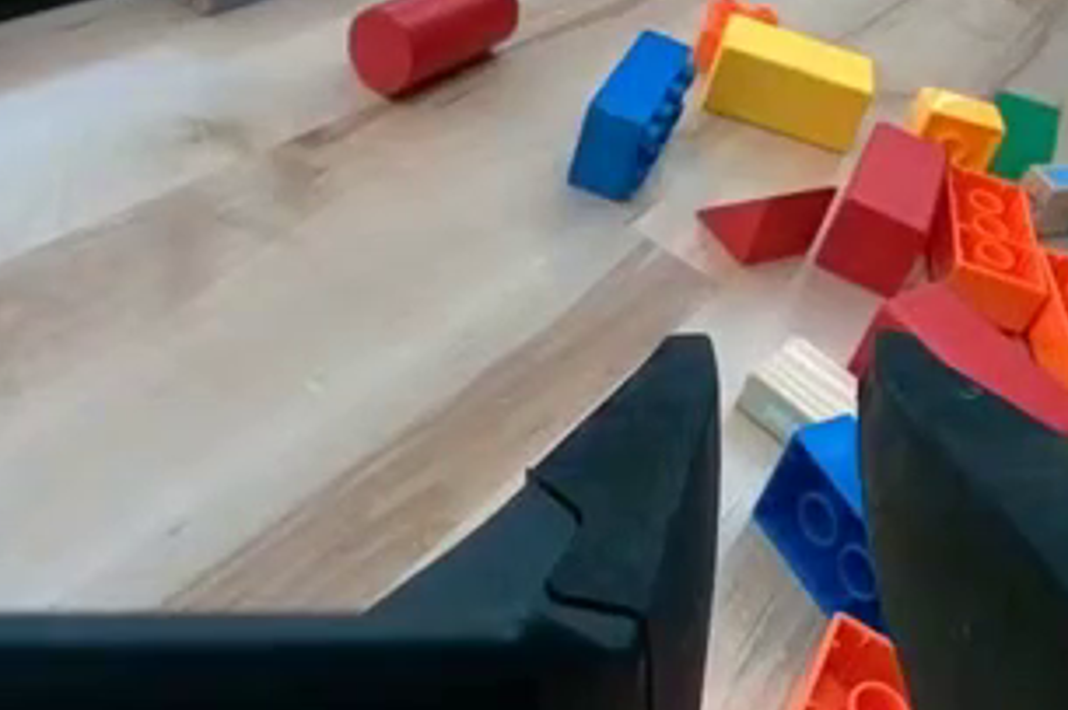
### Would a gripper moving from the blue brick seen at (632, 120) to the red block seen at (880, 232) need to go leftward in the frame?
no

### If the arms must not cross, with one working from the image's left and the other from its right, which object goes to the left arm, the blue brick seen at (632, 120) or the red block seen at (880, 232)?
the blue brick

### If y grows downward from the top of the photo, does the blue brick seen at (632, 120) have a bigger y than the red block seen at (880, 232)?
no

